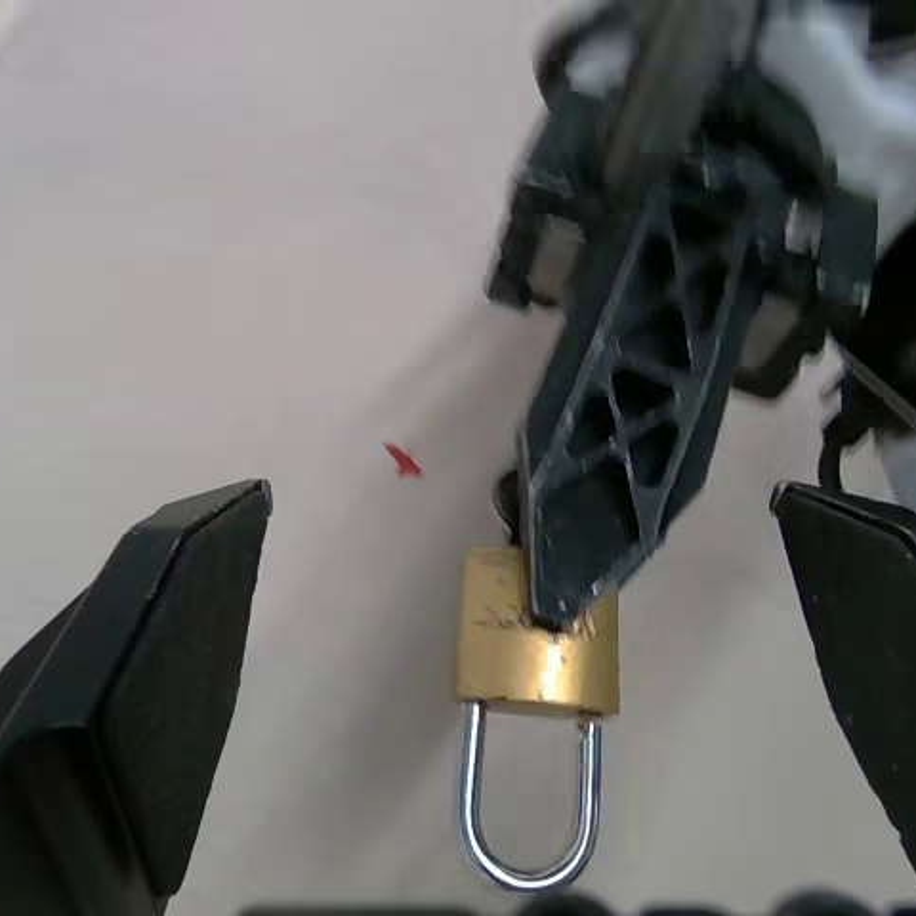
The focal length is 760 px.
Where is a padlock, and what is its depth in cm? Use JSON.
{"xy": [525, 668], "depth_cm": 9.8}
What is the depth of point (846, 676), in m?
0.087
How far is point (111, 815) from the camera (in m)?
0.062
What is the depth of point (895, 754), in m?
0.077
